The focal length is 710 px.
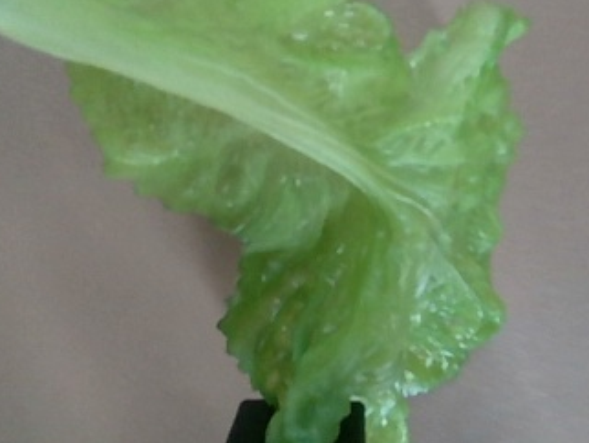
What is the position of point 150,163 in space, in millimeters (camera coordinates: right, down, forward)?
(-28, -11, 142)

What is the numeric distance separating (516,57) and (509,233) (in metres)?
0.054

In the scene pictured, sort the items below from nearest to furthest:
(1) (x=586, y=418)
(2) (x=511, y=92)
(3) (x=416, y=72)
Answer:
(3) (x=416, y=72)
(2) (x=511, y=92)
(1) (x=586, y=418)

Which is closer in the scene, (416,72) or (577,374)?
(416,72)

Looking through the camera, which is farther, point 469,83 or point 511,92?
point 511,92

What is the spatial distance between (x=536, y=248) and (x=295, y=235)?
10.9cm

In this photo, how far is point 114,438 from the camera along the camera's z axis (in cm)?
23.7

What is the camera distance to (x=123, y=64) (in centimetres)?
11.4

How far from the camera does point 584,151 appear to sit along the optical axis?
21.4 cm

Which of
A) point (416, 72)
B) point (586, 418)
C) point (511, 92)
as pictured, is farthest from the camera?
point (586, 418)

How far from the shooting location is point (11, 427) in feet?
0.777

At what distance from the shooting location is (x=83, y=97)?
5.58 inches

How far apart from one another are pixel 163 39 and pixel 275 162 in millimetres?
33

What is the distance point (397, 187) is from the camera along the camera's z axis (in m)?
0.130

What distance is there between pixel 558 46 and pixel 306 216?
0.115 meters

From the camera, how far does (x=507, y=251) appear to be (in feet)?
0.726

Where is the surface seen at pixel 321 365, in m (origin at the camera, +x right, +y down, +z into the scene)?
(0.005, 0.028, 0.138)

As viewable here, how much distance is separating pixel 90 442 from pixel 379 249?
14.7 centimetres

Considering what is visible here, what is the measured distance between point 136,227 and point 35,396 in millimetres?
65

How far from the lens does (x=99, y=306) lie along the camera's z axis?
22.8 cm

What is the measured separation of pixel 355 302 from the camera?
0.137 m

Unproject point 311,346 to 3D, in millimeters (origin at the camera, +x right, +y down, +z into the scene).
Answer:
(4, 25, 140)

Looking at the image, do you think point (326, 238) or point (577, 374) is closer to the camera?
point (326, 238)
